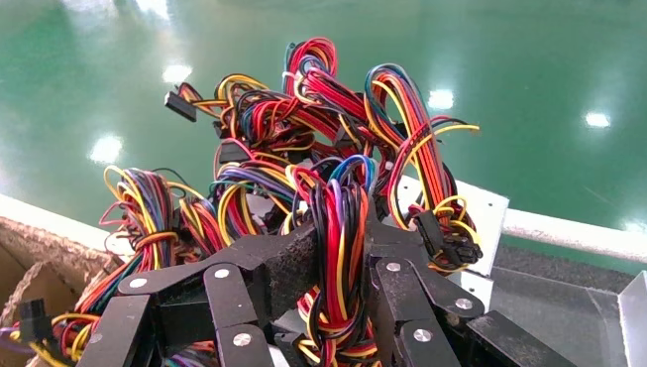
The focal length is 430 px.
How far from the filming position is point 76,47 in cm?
256.1

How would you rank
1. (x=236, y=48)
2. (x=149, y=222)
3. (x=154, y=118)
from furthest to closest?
(x=236, y=48) > (x=154, y=118) > (x=149, y=222)

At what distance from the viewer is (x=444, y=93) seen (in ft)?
6.613

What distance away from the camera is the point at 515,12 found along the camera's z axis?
2447mm

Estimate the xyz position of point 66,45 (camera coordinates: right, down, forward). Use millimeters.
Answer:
(-1532, -823, 2592)

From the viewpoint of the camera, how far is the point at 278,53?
2.361 meters

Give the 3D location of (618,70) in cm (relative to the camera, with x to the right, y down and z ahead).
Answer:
(137.0, -52.1, 202.6)

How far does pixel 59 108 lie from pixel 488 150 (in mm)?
2035

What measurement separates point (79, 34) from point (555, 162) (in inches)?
107.19

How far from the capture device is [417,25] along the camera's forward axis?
243.5cm

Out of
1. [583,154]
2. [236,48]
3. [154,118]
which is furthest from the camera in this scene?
[236,48]

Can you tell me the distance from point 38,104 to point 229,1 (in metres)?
1.310

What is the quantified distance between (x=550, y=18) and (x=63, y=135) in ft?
8.382

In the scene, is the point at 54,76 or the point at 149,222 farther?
the point at 54,76

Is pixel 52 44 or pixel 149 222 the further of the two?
pixel 52 44

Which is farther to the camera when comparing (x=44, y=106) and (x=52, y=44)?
(x=52, y=44)

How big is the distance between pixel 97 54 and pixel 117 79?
34.3 cm

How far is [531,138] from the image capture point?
1784 mm

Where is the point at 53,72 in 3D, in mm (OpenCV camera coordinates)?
(-1485, -608, 2386)

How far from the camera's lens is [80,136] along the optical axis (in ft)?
6.541

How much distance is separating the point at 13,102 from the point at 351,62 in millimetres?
1755

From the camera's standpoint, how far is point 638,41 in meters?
2.162

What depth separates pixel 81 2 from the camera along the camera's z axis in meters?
2.970
